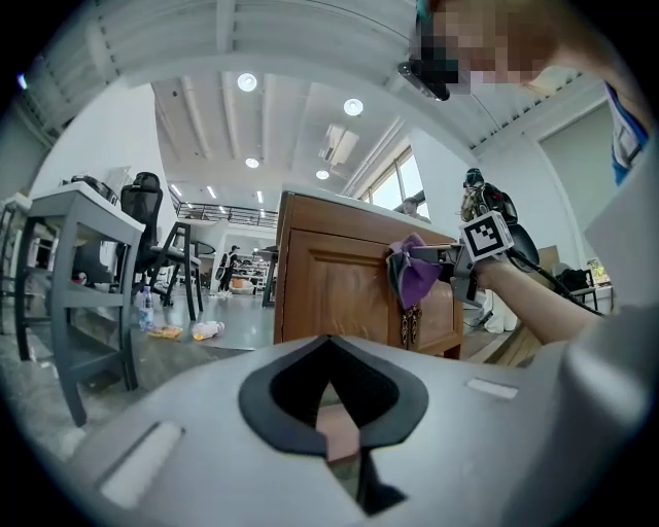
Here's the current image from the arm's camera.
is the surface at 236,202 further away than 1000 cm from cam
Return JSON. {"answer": false}
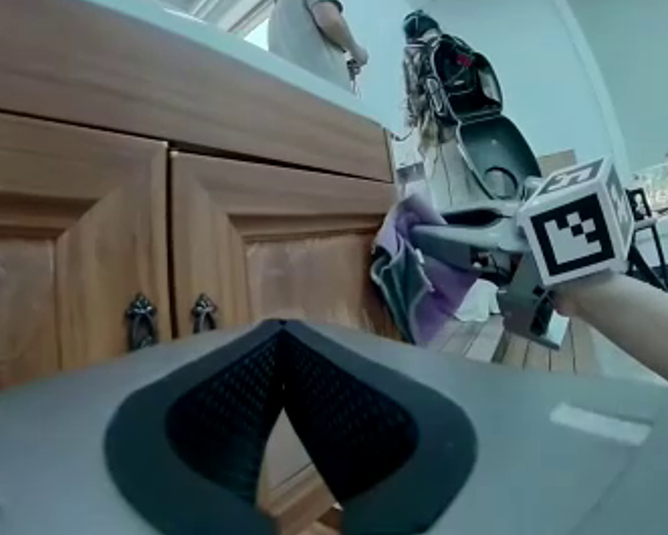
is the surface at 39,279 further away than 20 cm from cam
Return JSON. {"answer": false}
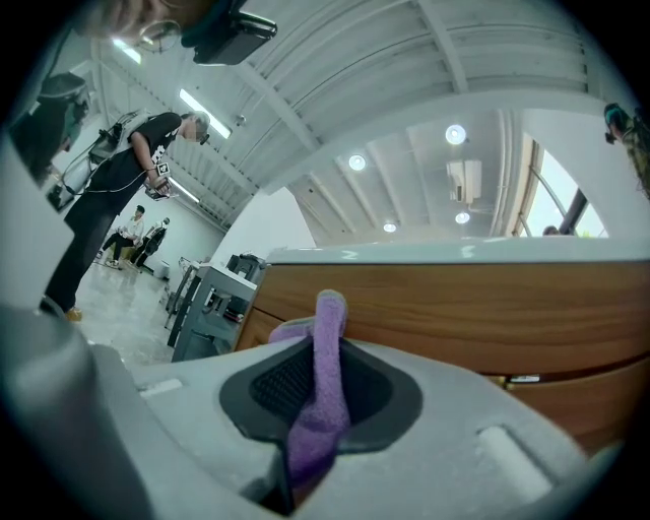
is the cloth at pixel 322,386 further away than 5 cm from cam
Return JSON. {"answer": true}
